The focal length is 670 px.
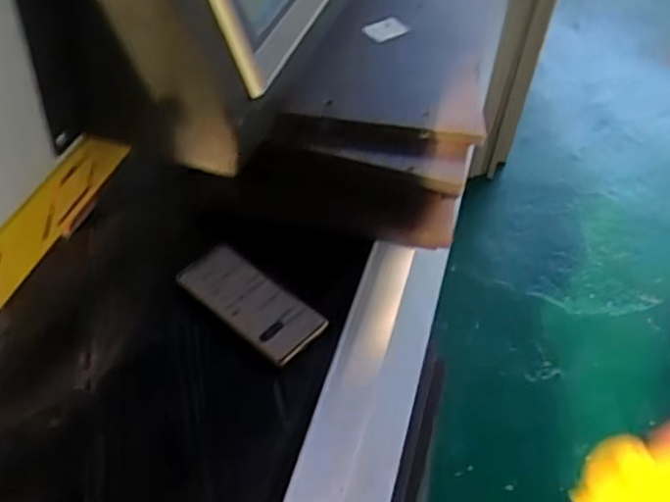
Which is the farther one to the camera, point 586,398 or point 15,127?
point 586,398

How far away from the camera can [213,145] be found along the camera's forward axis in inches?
17.44

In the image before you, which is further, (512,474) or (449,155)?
(512,474)

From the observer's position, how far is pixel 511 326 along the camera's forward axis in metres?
1.894

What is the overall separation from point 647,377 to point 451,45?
3.728ft

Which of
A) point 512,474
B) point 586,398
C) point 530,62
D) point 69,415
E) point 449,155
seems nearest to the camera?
point 69,415

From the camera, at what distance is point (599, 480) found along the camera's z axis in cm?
37.4

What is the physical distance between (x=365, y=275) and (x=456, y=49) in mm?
620

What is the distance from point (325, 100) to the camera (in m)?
0.835

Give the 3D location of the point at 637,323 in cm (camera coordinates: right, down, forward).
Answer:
(88.3, 21.0, 195.5)

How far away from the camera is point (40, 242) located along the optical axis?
45.7 cm

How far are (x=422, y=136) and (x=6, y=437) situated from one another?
1.817ft

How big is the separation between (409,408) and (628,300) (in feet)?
4.750

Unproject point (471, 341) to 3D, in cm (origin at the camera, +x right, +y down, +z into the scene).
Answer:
(37.3, 24.8, 182.7)

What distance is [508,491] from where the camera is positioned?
156.9cm

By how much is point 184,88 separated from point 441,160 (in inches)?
18.11

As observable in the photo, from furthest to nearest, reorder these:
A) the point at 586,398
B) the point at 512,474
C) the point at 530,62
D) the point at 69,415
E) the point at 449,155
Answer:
the point at 530,62
the point at 586,398
the point at 512,474
the point at 449,155
the point at 69,415

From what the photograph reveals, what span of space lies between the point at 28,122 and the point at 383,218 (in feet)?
1.749

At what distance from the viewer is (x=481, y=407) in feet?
5.540

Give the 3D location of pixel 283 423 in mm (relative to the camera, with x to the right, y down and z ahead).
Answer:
(-52, 174, 677)

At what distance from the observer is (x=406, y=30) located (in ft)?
3.384

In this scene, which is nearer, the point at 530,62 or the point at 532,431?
the point at 532,431

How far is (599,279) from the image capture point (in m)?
2.086
